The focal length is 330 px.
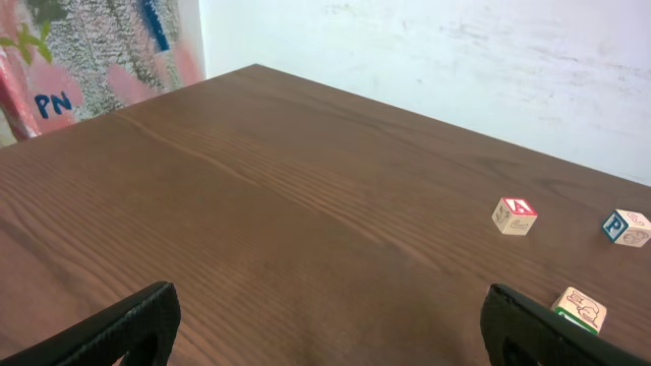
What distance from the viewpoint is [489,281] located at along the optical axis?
1.034 feet

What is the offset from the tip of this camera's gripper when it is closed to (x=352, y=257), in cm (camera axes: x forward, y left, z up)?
(22.6, -2.5, -3.8)

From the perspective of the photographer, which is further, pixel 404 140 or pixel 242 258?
pixel 404 140

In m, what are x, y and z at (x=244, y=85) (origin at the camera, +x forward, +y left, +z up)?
(0.639, 0.162, 0.189)

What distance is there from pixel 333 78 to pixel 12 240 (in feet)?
1.898

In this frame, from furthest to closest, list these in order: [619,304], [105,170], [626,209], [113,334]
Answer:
[626,209]
[105,170]
[619,304]
[113,334]

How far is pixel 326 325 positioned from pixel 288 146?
0.276 m

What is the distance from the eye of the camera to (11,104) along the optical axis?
54.7cm

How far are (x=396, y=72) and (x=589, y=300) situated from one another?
0.488 meters

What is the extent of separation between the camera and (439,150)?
51.2 cm

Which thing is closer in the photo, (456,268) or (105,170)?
(456,268)

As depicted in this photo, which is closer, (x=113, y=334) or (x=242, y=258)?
(x=113, y=334)

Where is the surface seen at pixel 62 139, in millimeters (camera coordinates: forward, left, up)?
(430, 349, 58)

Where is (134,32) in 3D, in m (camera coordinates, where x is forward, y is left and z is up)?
(0.679, 0.401, 0.315)

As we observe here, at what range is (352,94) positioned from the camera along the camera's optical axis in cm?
66.4

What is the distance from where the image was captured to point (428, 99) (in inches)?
24.76

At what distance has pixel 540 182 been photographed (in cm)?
47.0

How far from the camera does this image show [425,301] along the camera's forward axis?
29.0 centimetres

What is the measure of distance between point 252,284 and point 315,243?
7.5cm

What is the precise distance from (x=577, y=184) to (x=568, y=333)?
521mm

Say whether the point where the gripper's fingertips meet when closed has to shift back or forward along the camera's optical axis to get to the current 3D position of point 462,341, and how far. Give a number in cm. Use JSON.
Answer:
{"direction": "forward", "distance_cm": 16.8}

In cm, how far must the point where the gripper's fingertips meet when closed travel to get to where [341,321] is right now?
18.8

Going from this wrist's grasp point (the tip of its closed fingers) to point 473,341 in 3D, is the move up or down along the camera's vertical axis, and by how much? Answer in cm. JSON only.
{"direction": "down", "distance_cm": 9.3}

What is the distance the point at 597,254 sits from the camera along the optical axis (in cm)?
36.2

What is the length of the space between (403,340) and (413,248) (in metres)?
0.102

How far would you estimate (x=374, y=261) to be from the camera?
1.049 feet

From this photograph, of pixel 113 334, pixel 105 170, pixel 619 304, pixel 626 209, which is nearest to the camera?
pixel 113 334
